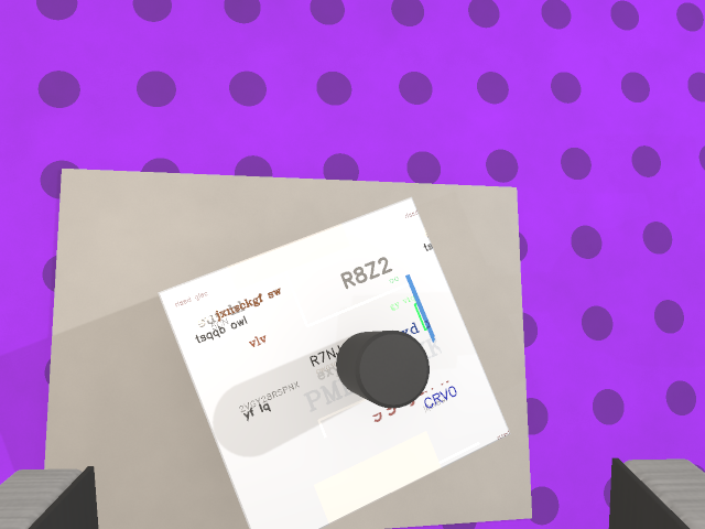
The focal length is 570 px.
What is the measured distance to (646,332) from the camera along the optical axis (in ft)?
1.31

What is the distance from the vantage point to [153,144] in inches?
13.98

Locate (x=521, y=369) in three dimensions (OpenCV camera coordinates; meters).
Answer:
(0.112, 0.070, 0.377)

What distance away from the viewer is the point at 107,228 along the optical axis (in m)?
0.34

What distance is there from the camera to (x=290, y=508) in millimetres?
251

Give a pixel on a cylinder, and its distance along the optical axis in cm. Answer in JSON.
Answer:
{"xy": [383, 367], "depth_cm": 21.6}

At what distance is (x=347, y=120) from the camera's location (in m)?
0.38

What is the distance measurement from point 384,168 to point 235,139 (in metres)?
0.10

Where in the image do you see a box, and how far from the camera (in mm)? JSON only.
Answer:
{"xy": [291, 382], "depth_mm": 258}

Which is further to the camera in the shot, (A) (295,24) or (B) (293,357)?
(A) (295,24)

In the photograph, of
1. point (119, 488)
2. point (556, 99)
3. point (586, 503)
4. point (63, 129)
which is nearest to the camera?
point (119, 488)

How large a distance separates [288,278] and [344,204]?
0.387 feet

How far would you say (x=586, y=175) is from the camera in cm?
40.8

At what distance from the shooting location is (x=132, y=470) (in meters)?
0.33

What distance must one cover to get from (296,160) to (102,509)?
23.7 cm

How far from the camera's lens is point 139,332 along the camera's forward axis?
337 mm

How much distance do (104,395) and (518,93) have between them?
33.8 centimetres

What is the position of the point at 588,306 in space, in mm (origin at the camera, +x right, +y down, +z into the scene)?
(164, 29, 395)

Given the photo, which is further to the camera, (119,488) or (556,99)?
(556,99)
